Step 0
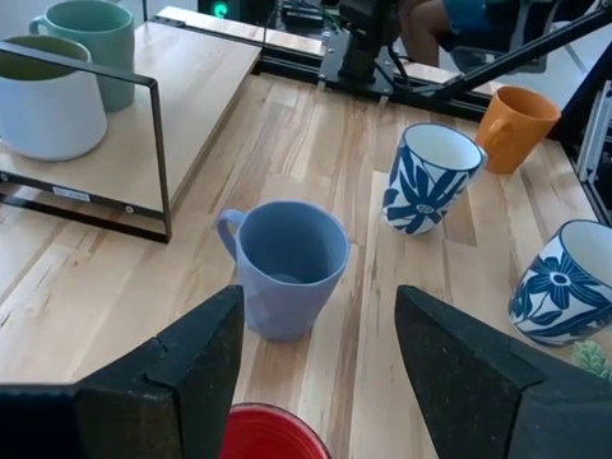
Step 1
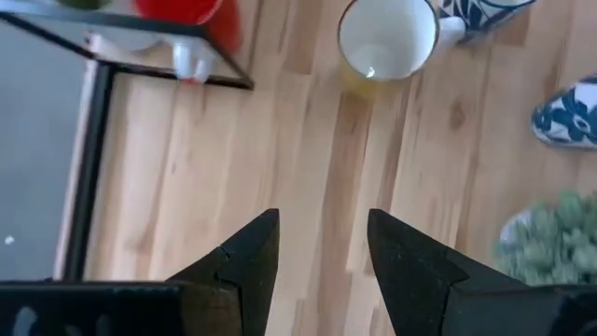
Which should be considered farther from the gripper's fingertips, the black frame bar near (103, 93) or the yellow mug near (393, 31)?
the black frame bar
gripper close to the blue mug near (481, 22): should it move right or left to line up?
right
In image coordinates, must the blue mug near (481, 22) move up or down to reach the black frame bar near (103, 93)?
down
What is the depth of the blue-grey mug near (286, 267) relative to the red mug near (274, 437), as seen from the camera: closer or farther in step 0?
farther
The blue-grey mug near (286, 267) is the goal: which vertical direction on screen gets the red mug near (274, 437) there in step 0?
up
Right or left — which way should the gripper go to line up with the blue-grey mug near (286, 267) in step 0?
left
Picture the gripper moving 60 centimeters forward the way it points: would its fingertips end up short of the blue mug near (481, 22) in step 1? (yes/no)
no
